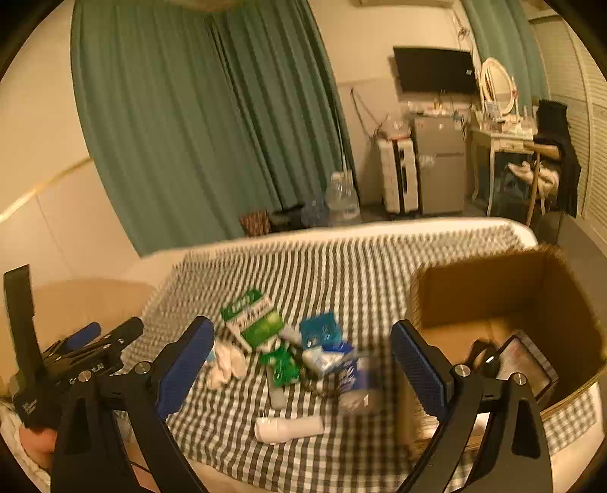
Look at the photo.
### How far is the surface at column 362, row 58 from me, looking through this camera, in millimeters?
1408 mm.

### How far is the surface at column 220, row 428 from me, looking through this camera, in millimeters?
303 mm.

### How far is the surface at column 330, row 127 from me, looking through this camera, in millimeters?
1897 mm.

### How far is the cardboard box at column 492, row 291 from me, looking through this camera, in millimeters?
278 mm.

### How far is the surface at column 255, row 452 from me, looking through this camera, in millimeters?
258 mm.

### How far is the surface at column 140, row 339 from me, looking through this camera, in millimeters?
520 mm.

